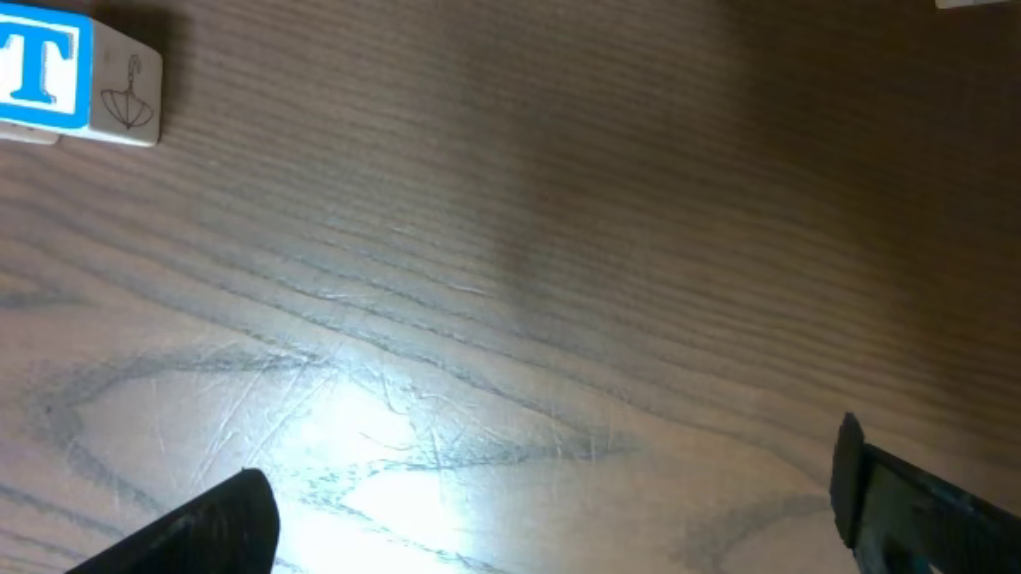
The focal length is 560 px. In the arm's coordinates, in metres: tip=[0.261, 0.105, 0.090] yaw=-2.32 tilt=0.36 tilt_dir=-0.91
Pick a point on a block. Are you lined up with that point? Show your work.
Block: pixel (81, 76)
Going straight down, the gripper lands at: (526, 383)
Gap right in the picture ~ -0.120 m
Gap up in the picture ~ 0.091 m
Picture right, in the arm's axes = (cos(yaw), sin(yaw)) = (cos(-2.32), sin(-2.32)) = (-0.681, -0.732)
Picture up, in the arm's axes = (-sin(yaw), cos(yaw)) = (0.732, -0.681)
Move = gap right * picture right + gap up * picture up = -0.120 * (-0.681, -0.732) + 0.091 * (0.732, -0.681) = (0.148, 0.026) m
Goal = tip + move = (0.261, 0.105) + (0.148, 0.026) = (0.409, 0.131) m
Length of the move = sqrt(0.148**2 + 0.026**2) = 0.150 m
Lined up (within 0.02 m)? 0.150 >= 0.02, so no
